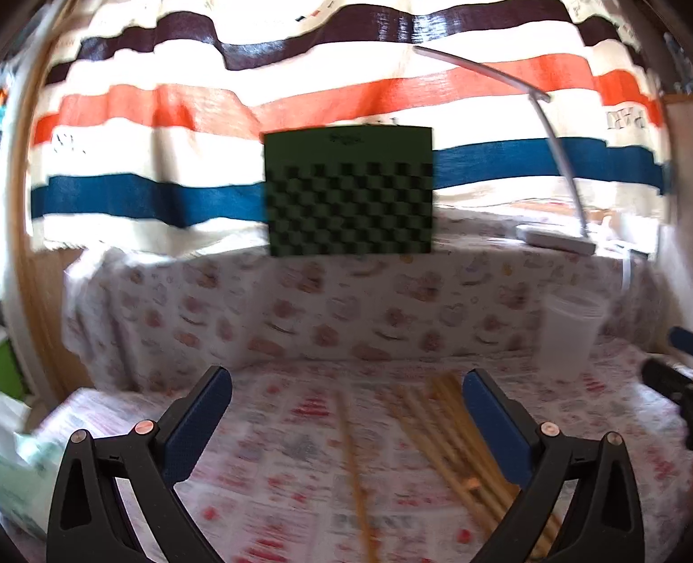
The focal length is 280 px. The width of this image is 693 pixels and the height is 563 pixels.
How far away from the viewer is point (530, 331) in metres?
0.324

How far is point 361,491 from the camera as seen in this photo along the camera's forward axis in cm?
15.9

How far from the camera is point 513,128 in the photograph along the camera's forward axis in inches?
13.20

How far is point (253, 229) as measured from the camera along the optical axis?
1.201 ft

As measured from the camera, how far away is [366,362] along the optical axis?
0.332 metres

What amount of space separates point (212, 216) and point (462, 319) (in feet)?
1.148

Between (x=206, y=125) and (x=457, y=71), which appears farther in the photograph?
(x=457, y=71)

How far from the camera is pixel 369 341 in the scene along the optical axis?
330mm

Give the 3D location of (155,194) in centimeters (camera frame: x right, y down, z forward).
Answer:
(-25.3, -11.8, 28.8)

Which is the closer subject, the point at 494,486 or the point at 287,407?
the point at 494,486

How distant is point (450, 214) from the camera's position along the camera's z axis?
39.6cm

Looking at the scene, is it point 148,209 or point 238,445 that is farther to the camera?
point 148,209

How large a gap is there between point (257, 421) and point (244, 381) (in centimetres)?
7.6

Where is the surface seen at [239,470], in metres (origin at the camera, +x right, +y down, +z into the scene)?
(-0.086, 0.152, 0.172)

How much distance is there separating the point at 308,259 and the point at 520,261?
261 millimetres

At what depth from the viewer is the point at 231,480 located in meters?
0.161

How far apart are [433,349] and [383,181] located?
0.215m

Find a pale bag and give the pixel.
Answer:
[10,456]
